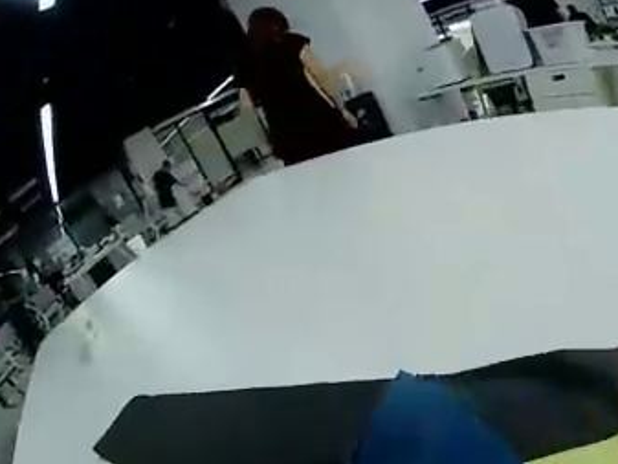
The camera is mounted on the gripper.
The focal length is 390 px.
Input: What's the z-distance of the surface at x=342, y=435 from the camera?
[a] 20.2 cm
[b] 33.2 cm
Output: a
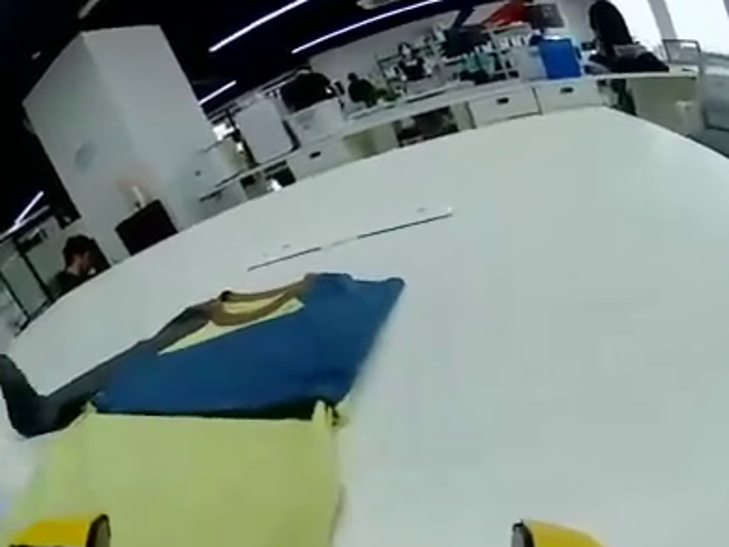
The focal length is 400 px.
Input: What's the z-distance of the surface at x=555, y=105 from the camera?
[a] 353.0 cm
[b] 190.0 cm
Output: b
